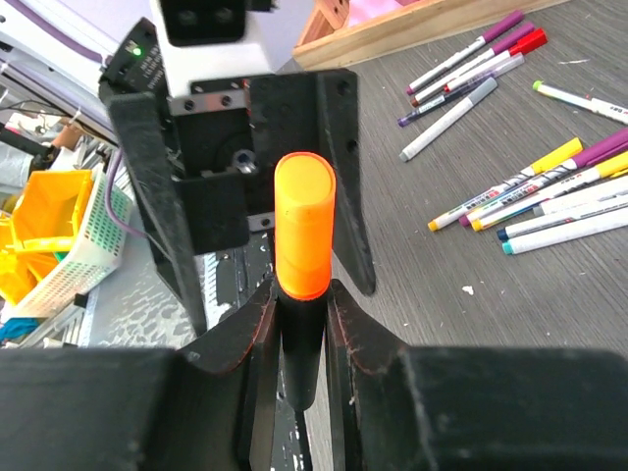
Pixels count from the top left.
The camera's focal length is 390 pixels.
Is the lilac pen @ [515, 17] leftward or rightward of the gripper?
right
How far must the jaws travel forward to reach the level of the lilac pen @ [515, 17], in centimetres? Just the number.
37.1
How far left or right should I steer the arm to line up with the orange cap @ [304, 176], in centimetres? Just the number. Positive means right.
+0.1
